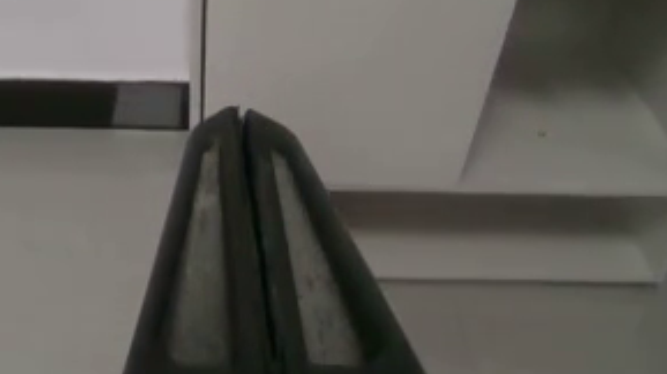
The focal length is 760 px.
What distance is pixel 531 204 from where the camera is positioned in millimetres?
1082

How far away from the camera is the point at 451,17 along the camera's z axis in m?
0.722

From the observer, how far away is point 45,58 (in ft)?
3.389

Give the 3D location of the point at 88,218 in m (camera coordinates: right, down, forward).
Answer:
(-0.332, 0.043, 0.982)

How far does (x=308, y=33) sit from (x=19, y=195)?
0.523m

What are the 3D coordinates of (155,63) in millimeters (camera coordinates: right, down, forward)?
(-261, -180, 1070)

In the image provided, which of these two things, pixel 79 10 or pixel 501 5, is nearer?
pixel 501 5

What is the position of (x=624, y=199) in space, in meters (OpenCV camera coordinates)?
(0.371, 0.016, 1.089)

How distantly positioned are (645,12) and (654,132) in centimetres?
16.2

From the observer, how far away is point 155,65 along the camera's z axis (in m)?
1.073

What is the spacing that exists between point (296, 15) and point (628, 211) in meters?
0.591

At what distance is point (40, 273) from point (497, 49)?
59.2 centimetres

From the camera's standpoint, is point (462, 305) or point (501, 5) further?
point (462, 305)

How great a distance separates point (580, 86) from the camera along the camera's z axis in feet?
3.461

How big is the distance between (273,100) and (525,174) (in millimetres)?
329

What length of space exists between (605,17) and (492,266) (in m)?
0.388

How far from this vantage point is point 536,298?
1.015m

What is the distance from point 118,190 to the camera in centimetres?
102.6

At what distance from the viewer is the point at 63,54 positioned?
1033 millimetres

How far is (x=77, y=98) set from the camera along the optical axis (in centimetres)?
107.6
